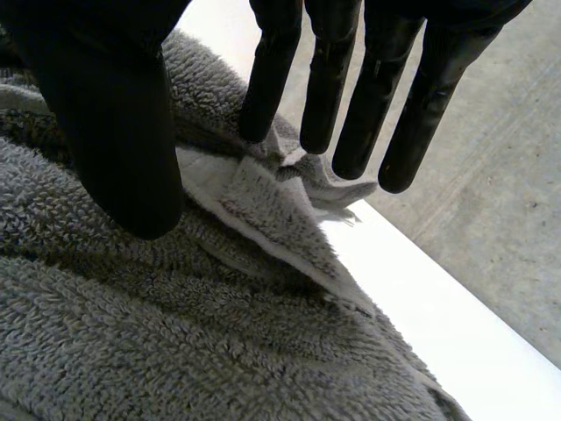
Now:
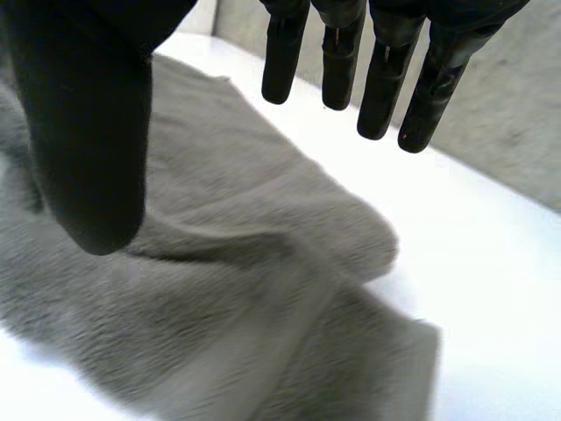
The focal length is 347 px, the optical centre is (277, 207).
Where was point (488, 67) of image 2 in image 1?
[551, 213]
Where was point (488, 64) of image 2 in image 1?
[551, 209]
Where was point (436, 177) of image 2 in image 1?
[483, 329]
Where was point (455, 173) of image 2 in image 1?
[498, 329]
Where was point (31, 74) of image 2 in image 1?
on the gripper
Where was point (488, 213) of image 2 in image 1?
out of view
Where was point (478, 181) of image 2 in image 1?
[524, 348]
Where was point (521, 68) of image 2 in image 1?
out of view
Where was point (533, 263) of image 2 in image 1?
out of view
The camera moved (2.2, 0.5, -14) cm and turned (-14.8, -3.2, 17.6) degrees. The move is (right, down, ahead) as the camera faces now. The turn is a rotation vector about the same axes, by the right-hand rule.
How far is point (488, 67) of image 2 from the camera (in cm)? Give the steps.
In image 1: (551, 213)
Lens distortion: small
Without the rotation = (551, 213) rotated by (14.8, 3.2, -17.6) degrees = (576, 23)
Shift in x = 576 - 488 = 88 px
Pixels from centre = 576 - 277 = 299 px
Depth = (focal length * move right - pixels from centre * move ahead) / shift = (347 * 2.2 - 299 * (-14)) / 88 = (763.4 - (-4186)) / 88 = 4949.4 / 88 = 56.2 cm
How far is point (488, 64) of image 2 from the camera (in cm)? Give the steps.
In image 1: (551, 209)
Lens distortion: small
Without the rotation = (551, 209) rotated by (14.8, 3.2, -17.6) degrees = (576, 19)
Shift in x = 576 - 488 = 88 px
Pixels from centre = 576 - 277 = 299 px
Depth = (focal length * move right - pixels from centre * move ahead) / shift = (347 * 2.2 - 299 * (-14)) / 88 = (763.4 - (-4186)) / 88 = 4949.4 / 88 = 56.2 cm
